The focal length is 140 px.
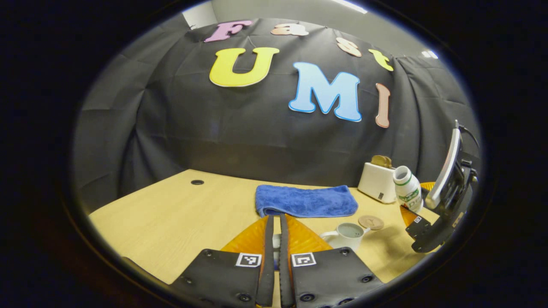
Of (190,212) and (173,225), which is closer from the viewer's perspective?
(173,225)

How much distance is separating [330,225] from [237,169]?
52.5 centimetres

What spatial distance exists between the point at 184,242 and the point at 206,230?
0.237 feet

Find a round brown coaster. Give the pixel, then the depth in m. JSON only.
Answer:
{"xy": [371, 222], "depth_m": 0.308}

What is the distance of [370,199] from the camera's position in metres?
0.53

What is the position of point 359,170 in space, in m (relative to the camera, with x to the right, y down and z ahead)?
(0.475, 0.091, 0.698)

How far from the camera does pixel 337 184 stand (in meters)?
0.71

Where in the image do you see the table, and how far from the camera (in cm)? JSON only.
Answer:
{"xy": [171, 213], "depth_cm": 25.6}

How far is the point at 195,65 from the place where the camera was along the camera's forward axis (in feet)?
1.59

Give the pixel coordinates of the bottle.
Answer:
(407, 188)

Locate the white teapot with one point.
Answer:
(346, 234)

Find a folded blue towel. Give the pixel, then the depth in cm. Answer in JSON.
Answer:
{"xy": [306, 200], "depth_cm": 43.6}

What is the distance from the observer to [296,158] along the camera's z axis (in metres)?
0.68

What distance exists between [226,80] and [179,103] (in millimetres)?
286

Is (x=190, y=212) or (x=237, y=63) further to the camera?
(x=237, y=63)

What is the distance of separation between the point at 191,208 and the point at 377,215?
618mm

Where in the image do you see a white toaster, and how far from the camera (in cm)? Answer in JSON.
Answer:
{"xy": [377, 179], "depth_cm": 52.5}

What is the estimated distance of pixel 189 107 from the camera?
55.5 centimetres

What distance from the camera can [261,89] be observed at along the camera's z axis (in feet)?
1.98

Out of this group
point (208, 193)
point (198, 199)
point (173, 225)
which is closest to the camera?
point (173, 225)

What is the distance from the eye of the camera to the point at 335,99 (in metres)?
0.62

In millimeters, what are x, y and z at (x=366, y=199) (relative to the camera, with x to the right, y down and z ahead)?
(425, 231, 532)

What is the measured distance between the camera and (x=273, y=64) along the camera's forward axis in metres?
0.58
